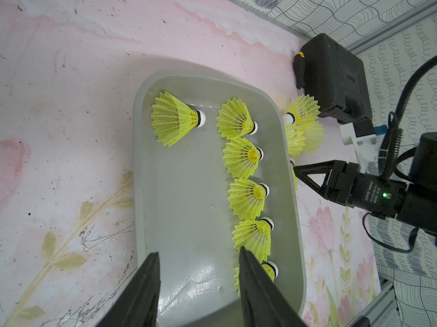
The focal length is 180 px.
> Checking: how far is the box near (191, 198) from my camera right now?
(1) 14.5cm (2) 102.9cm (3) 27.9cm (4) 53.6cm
(3)
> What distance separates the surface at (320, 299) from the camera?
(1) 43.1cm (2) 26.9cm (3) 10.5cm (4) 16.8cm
(1)
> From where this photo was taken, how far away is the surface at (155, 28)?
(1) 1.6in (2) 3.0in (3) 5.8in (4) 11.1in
(4)
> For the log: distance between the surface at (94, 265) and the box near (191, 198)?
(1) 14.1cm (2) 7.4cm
(1)
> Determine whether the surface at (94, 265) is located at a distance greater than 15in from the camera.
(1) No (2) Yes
(1)
